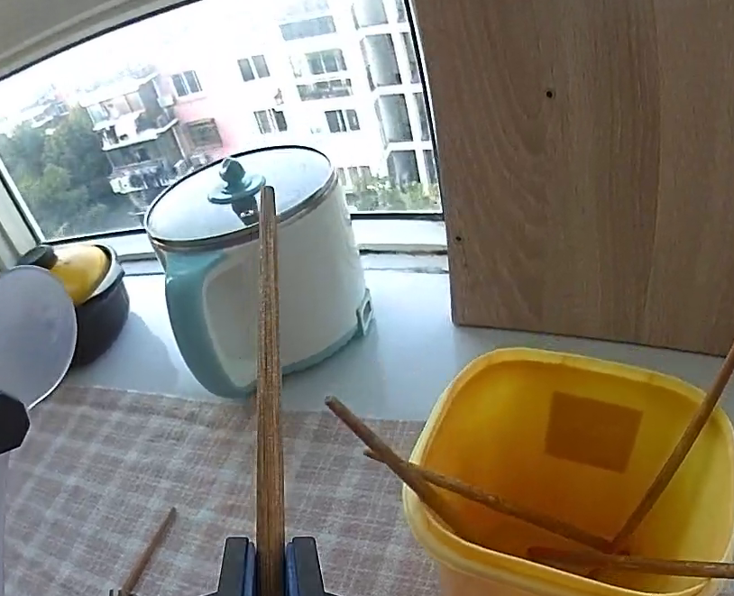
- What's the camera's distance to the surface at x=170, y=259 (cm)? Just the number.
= 40.4
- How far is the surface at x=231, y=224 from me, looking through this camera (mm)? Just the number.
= 411
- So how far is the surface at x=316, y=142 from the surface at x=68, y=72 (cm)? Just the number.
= 32.8
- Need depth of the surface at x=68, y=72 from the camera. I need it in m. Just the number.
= 0.586
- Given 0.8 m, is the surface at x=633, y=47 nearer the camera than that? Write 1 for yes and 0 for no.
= 1
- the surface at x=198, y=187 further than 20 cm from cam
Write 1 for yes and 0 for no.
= 1
